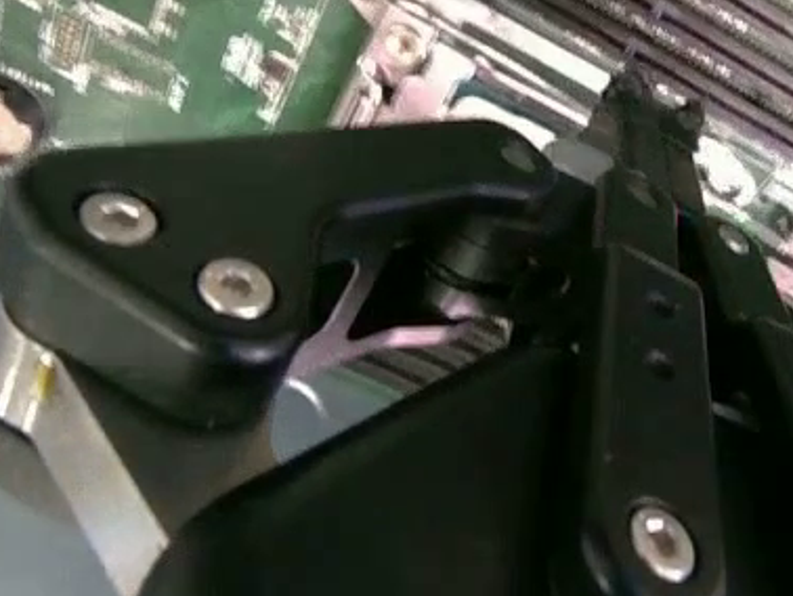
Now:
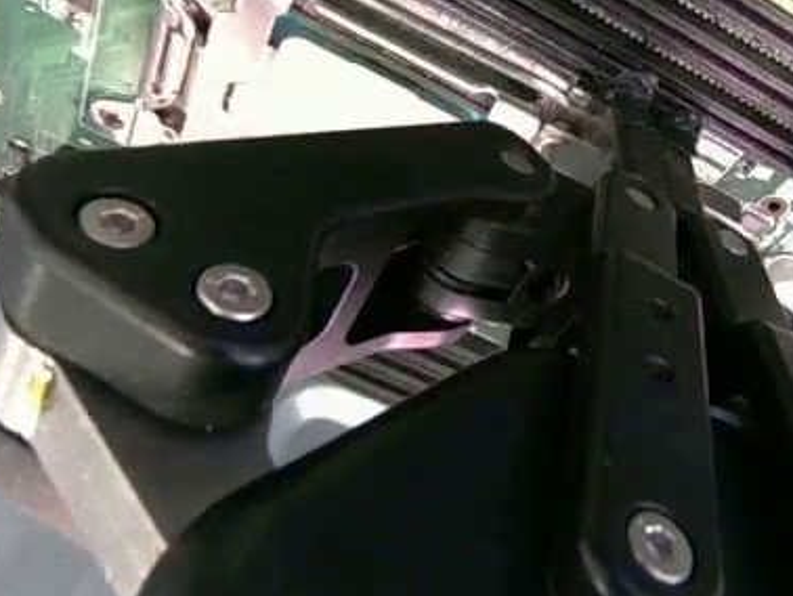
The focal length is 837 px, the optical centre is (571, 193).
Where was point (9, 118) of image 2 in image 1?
hidden
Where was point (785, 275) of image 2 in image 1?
out of view
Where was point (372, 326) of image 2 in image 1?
on the gripper
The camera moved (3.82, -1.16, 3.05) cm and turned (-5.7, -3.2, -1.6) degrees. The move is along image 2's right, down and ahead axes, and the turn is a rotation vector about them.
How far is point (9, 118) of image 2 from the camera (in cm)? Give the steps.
Match in image 1: hidden, so can't triangulate
Depth by eye ≈ 18.1 cm
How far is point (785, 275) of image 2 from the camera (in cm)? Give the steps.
Match in image 1: out of view, so can't triangulate
Depth by eye ≈ 17.2 cm
